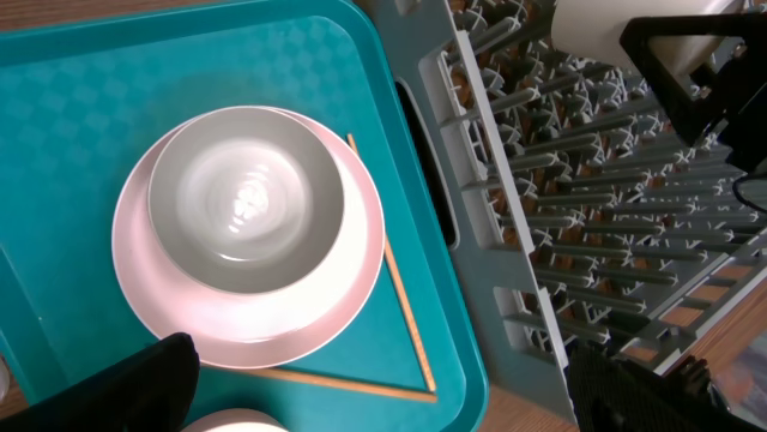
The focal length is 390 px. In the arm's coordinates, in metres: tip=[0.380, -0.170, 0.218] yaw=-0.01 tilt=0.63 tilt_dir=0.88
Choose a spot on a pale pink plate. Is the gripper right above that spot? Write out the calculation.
Pale pink plate: at (176, 305)
Spot straight below the gripper: (268, 269)
Gap right in the picture ≈ -0.059 m
Gap up in the picture ≈ -0.025 m
Picture right, in the arm's axes = (cos(yaw), sin(yaw)) = (cos(-0.01), sin(-0.01)) = (1.000, -0.010)
Picture up, in the arm's axes = (-sin(yaw), cos(yaw)) = (0.010, 1.000)
Move = gap right * picture right + gap up * picture up = -0.059 * (1.000, -0.010) + (-0.025) * (0.010, 1.000) = (-0.059, -0.024) m
Goal = tip + move = (0.380, -0.170) + (-0.059, -0.024) = (0.321, -0.194) m
Length of the move = sqrt((-0.059)^2 + (-0.024)^2) = 0.064 m
Lined up (within 0.02 m)? 0.064 >= 0.02, so no
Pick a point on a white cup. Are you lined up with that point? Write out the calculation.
White cup: at (590, 19)
Spot straight below the gripper: (268, 269)
Gap right in the picture ≈ 0.192 m
Gap up in the picture ≈ 0.172 m
Picture right, in the arm's axes = (cos(yaw), sin(yaw)) = (cos(-0.01), sin(-0.01)) = (1.000, -0.010)
Picture up, in the arm's axes = (-sin(yaw), cos(yaw)) = (0.010, 1.000)
Move = gap right * picture right + gap up * picture up = 0.192 * (1.000, -0.010) + 0.172 * (0.010, 1.000) = (0.194, 0.170) m
Goal = tip + move = (0.380, -0.170) + (0.194, 0.170) = (0.574, 0.000) m
Length of the move = sqrt(0.194^2 + 0.170^2) = 0.258 m
Lined up (within 0.02 m)? 0.258 >= 0.02, so no
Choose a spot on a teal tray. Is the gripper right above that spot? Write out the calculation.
Teal tray: at (108, 79)
Spot straight below the gripper: (268, 269)
Gap right in the picture ≈ -0.102 m
Gap up in the picture ≈ 0.128 m
Picture right, in the arm's axes = (cos(yaw), sin(yaw)) = (cos(-0.01), sin(-0.01)) = (1.000, -0.010)
Picture up, in the arm's axes = (-sin(yaw), cos(yaw)) = (0.010, 1.000)
Move = gap right * picture right + gap up * picture up = -0.102 * (1.000, -0.010) + 0.128 * (0.010, 1.000) = (-0.101, 0.129) m
Goal = tip + move = (0.380, -0.170) + (-0.101, 0.129) = (0.279, -0.041) m
Length of the move = sqrt((-0.101)^2 + 0.129^2) = 0.164 m
Lined up (within 0.02 m)? 0.164 >= 0.02, so no
